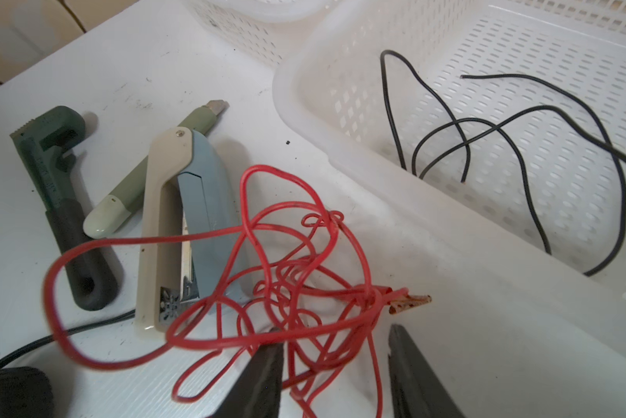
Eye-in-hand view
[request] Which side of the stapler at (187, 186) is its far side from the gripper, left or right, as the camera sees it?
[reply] left
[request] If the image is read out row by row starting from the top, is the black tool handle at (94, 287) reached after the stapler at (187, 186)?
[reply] yes
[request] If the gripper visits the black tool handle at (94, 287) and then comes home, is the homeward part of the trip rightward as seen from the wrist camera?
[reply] yes
